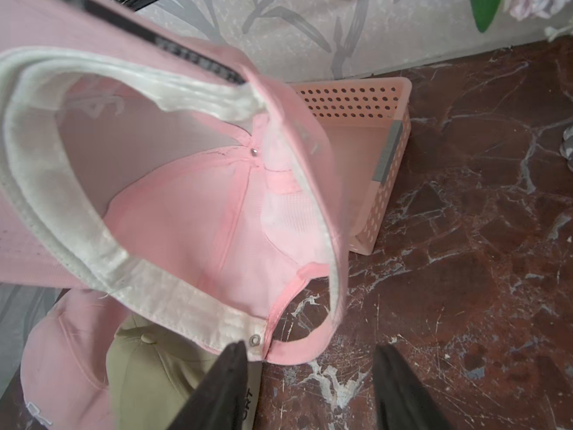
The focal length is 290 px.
<question>In this gripper-camera shot, is the pink perforated basket at pixel x=358, y=108 positioned more than 0.62m from the fingertips, measured point to point? Write 1 for yes and 0 for no.</question>
<answer>0</answer>
<question>The pink perforated basket at pixel x=358, y=108: which way does the baseball cap at pixel x=158, y=366 have to move to get there, right or left?</question>
<answer>right</answer>
<question>If you start at the pink perforated basket at pixel x=358, y=108 and move toward the baseball cap at pixel x=158, y=366 in the picture, do you go down or up?</question>
<answer>down</answer>
<question>The baseball cap at pixel x=158, y=366 doesn't move, so does the pink perforated basket at pixel x=358, y=108 have to travel farther from the camera or closer to the camera to get to it?</question>
<answer>closer</answer>
